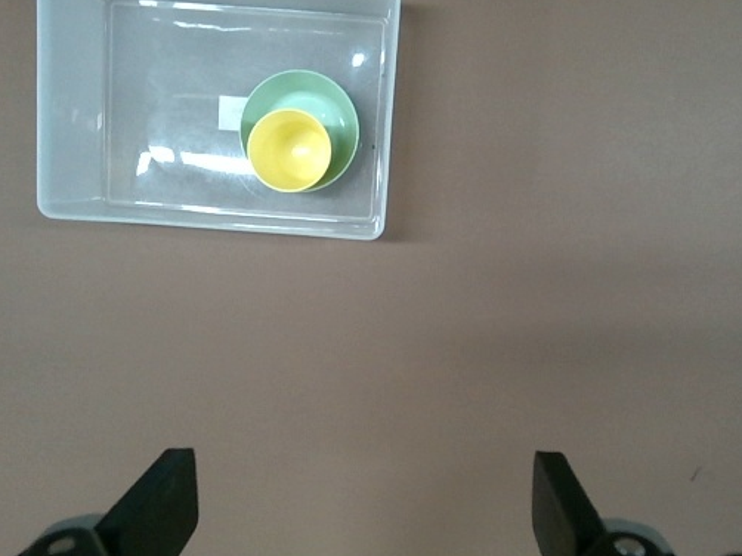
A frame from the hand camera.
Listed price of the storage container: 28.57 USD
Q1. how far forward along the tool axis is the cup located at <290, 151> relative to the finger tips
(Unit: m)
A1. Estimated 0.413 meters.

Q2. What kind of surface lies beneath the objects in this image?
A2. A plain brownish surface

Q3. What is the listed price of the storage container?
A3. The listed price of the storage container is 28.57 USD.

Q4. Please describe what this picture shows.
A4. The picture shows a yellow cup and a round green dish inside a translucent plastic bin on a plain brownish surface, with dark gripper parts at the bottom corners.

Q5. In this wrist-cam shot, should you move up or down to point straight at the cup located at <290, 151>?
A5. It's up.

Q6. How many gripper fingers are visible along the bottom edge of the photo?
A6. Two gripper fingers are visible.

Q7. Should the end effector go left or right so it's aligned with the cup located at <290, 151>?
A7. Left, judging by the image.

